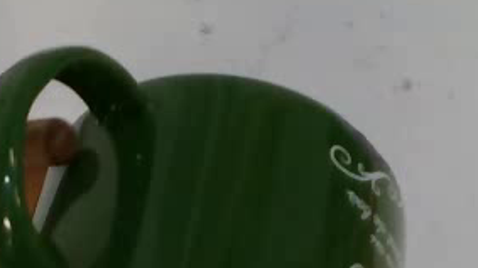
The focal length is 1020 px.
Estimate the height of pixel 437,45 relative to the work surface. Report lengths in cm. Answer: 0.0
